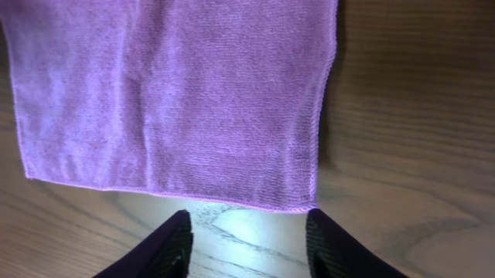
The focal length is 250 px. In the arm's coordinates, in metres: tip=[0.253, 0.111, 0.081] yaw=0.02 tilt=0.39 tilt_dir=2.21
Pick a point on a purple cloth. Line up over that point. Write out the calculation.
Purple cloth: at (168, 87)
Spot straight below the gripper: (271, 178)
Gap right in the picture ~ -0.081 m
Gap up in the picture ~ 0.061 m
Picture right, in the arm's axes = (cos(yaw), sin(yaw)) = (cos(0.02), sin(0.02)) = (1.000, 0.020)
Picture up, in the arm's axes = (-sin(yaw), cos(yaw)) = (-0.020, 1.000)
Move = gap right * picture right + gap up * picture up = -0.081 * (1.000, 0.020) + 0.061 * (-0.020, 1.000) = (-0.082, 0.059) m
Target = tip + move = (0.253, 0.111) + (-0.082, 0.059) = (0.171, 0.170) m
Length of the move = sqrt((-0.082)**2 + 0.059**2) = 0.101 m
Lined up before moving (within 0.02 m)? 0.101 >= 0.02, so no
